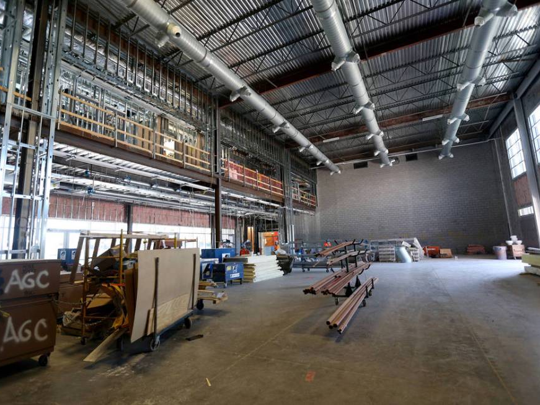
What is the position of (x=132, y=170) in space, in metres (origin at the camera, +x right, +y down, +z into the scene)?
(-5.93, -1.39, 11.58)

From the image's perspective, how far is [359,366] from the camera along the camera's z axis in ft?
11.6

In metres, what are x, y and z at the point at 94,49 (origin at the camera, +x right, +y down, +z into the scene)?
(-7.01, -6.11, 10.67)

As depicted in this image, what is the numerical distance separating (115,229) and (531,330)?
59.8 ft

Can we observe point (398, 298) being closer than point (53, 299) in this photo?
No

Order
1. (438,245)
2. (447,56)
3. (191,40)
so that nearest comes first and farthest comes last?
(191,40)
(447,56)
(438,245)

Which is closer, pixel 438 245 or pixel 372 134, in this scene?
pixel 372 134

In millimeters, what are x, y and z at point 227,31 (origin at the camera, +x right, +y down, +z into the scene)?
(-1740, -7007, 11078)

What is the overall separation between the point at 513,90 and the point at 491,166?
7252 millimetres

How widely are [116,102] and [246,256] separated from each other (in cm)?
888

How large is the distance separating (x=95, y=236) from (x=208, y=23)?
9.66m

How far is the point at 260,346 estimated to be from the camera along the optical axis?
4.39 meters

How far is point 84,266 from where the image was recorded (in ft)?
15.3

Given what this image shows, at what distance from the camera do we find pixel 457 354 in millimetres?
3828

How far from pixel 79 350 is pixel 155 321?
55.4 inches

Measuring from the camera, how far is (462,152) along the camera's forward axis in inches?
901

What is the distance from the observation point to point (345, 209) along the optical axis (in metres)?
25.8

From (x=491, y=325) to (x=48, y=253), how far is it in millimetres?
18277

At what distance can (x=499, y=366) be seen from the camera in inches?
134

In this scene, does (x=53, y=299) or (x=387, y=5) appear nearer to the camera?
(x=53, y=299)

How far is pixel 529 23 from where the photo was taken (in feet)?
37.5

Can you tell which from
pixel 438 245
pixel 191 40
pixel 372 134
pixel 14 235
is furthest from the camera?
pixel 438 245

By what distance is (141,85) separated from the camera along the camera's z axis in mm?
12193
